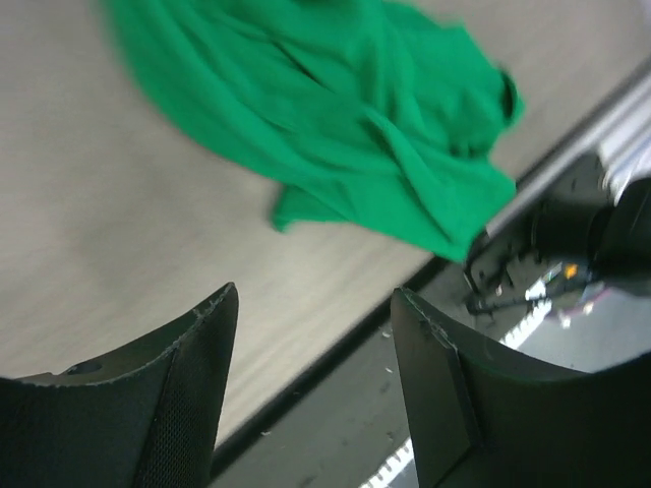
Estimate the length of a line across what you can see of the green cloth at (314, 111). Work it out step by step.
Real span ≈ 24.6 cm
Edge pixels: (138, 81), (492, 143)
Span in pixels = √((492 - 138)² + (143 - 81)²) = 359 px
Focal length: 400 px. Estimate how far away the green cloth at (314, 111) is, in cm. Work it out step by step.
Distance = focal length · real span / span in pixels = 400 · 24.6 / 359 = 27.4 cm
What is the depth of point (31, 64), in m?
0.22
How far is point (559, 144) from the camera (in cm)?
39.0
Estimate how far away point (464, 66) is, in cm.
28.5
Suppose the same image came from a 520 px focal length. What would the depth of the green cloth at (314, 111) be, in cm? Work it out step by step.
Distance = focal length · real span / span in pixels = 520 · 24.6 / 359 = 35.6 cm
